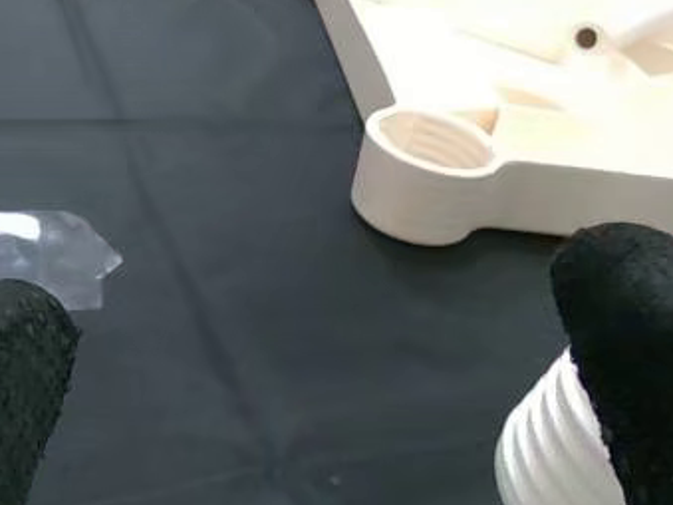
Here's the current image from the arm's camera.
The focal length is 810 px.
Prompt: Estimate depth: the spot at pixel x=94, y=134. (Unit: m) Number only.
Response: 0.371

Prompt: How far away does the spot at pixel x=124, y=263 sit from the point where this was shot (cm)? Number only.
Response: 30.0

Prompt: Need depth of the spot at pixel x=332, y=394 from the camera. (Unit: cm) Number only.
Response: 27.2

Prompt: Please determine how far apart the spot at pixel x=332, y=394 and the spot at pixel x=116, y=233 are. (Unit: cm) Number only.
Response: 10.9

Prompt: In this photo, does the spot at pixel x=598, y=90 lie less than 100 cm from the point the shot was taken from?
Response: yes

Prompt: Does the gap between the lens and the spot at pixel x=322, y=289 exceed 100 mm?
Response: yes

